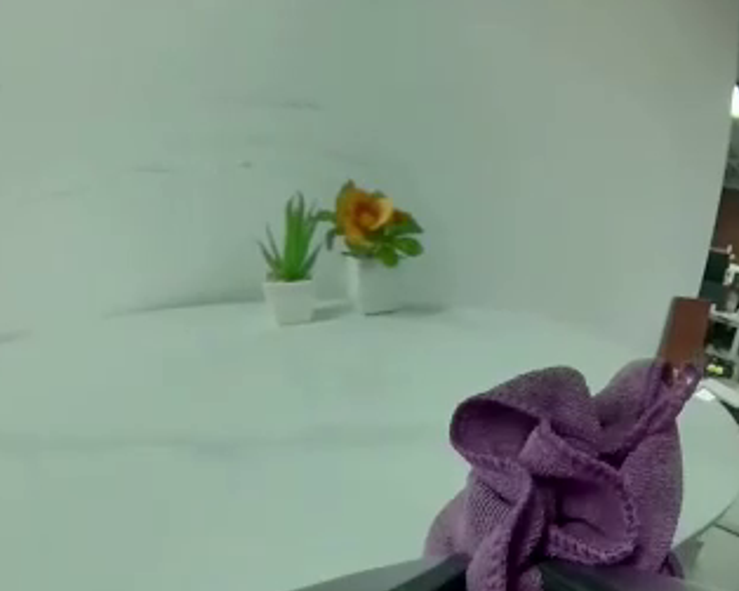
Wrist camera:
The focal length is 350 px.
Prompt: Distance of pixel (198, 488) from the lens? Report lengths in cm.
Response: Somewhere near 16.6 cm.

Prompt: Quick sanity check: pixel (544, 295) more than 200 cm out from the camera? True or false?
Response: false

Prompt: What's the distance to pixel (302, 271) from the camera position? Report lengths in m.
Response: It's about 0.414 m away.

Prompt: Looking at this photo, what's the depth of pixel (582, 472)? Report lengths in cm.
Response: 7.8 cm.

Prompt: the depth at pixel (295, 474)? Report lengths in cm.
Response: I'd estimate 17.3 cm.

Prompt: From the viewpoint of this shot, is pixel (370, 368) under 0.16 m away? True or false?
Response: false

